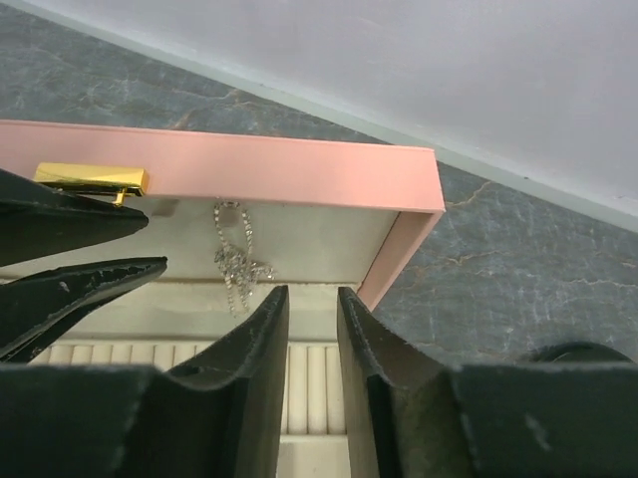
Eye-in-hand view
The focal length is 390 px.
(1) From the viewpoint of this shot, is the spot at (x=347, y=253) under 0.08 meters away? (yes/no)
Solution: No
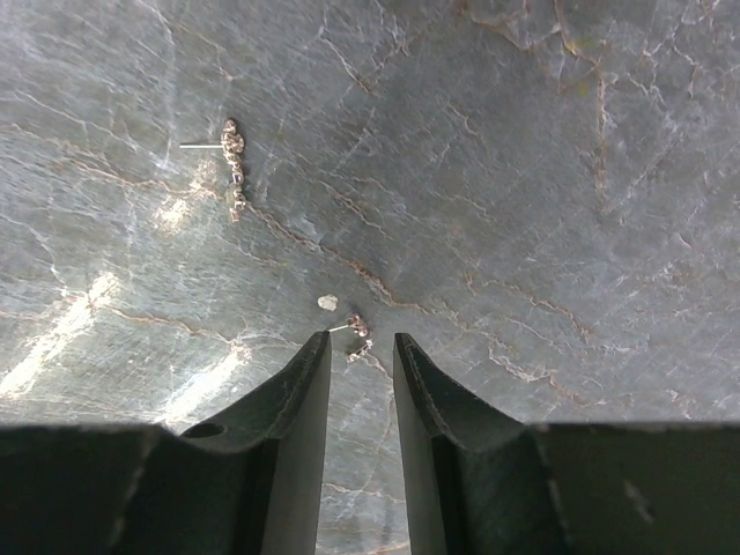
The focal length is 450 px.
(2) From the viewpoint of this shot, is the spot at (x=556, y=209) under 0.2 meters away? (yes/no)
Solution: Yes
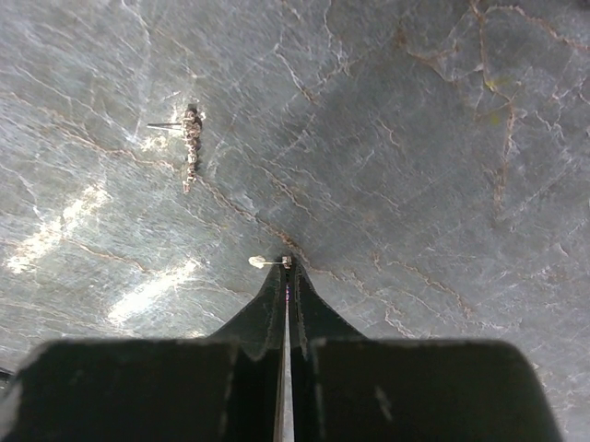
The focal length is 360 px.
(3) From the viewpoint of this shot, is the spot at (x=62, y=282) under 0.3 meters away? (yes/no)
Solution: Yes
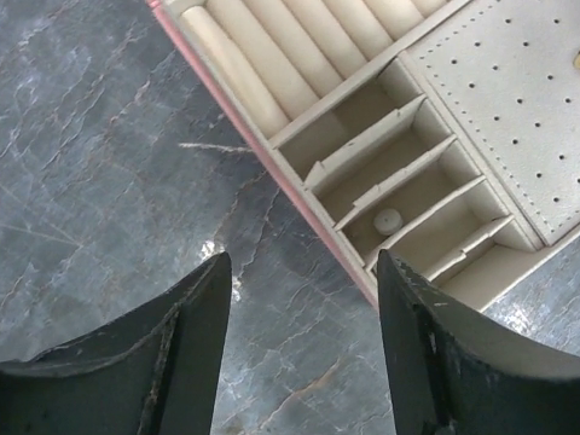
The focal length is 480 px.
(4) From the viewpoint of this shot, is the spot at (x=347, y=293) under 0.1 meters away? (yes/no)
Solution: No
